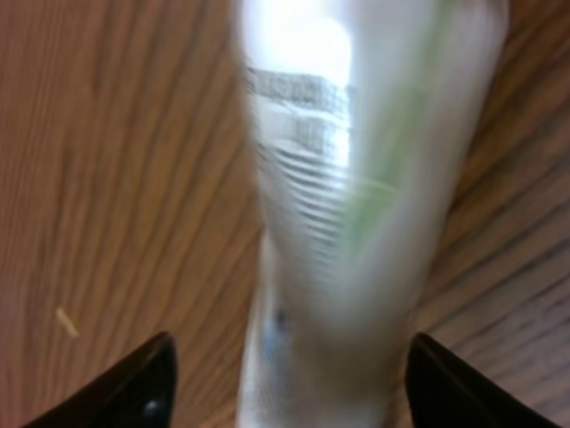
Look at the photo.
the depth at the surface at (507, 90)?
9.2 cm

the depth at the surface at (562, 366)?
11.2 cm

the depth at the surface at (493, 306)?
11.4 cm

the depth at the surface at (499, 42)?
8.9 cm

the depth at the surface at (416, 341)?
8.7 cm

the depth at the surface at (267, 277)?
14.2 cm

